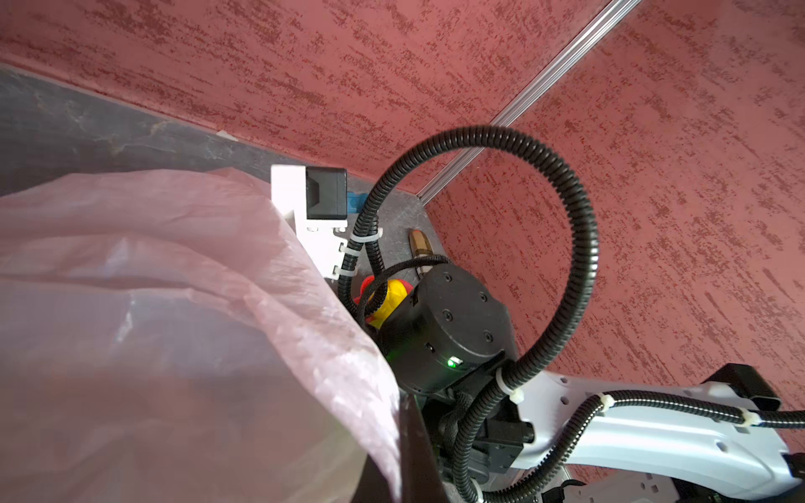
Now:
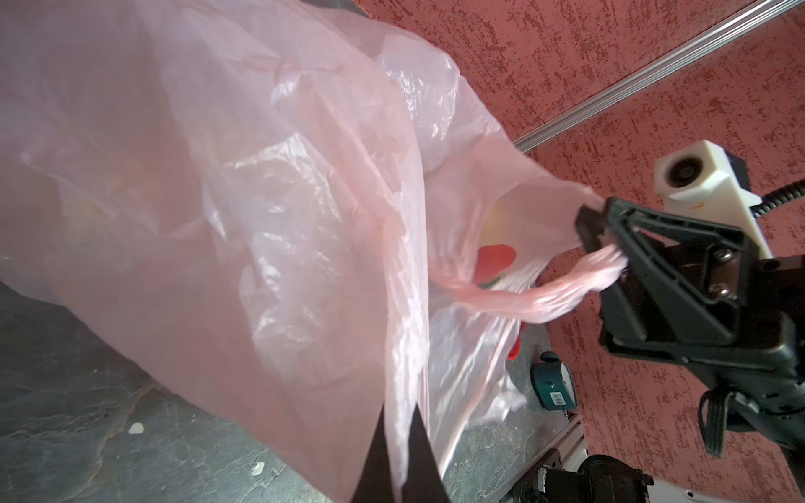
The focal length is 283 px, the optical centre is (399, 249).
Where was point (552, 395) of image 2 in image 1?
hidden
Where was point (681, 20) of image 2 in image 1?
[520, 69]
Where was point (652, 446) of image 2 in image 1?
hidden
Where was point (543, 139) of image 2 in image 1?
[450, 178]
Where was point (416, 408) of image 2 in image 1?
moved
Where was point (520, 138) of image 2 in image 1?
[430, 181]
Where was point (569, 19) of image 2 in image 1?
[429, 93]
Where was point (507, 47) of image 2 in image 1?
[385, 124]
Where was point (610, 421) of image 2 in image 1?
hidden
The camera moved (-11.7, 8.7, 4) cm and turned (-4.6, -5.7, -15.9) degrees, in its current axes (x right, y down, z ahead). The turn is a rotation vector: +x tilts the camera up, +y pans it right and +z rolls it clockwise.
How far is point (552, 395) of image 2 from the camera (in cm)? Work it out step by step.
Match in image 1: hidden, so can't triangulate
Depth ≈ 54.6 cm
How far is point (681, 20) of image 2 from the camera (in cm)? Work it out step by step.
Match in image 1: (520, 69)
Lens distortion: small, but non-square pixels can throw off triangulation
Depth ≈ 60.0 cm
